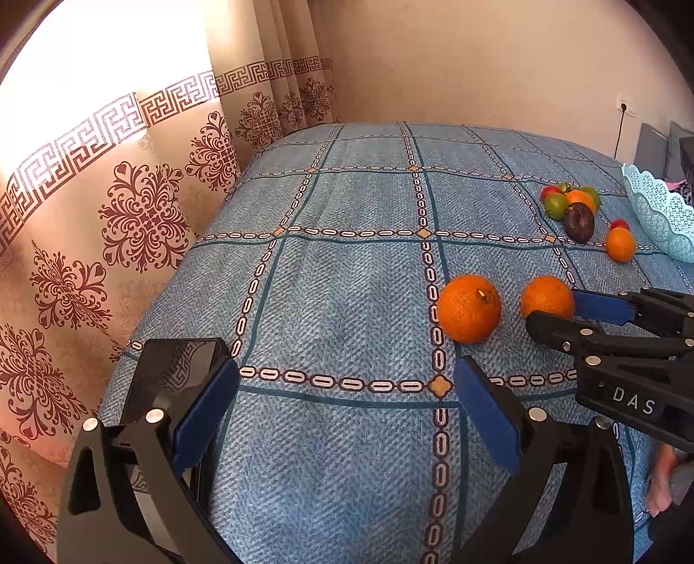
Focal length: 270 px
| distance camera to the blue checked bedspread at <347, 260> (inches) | 8.0 |
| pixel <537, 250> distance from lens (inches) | 7.4 |
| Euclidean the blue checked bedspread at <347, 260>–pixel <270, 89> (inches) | 19.3 |
